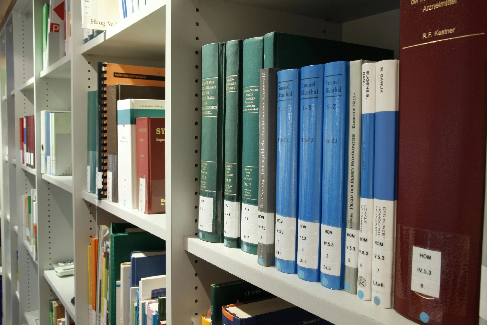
the green hardcover book at pixel (251, 141) camera distance ... 63.4cm
the white and blue book at pixel (385, 180) observed depth ... 49.0cm
the point at (358, 103) distance from lens ... 51.7cm
range to the navy blue book at pixel (335, 174) ... 52.9cm
the white and blue book at pixel (385, 180) to the point at (335, 126) straight line ... 7.4cm
proximity winner the point at (412, 28) vs the point at (177, 247) ... the point at (412, 28)
the point at (335, 126) depth ... 52.7cm
distance the navy blue book at pixel (335, 174) to the green hardcover book at pixel (251, 141) ... 13.7cm
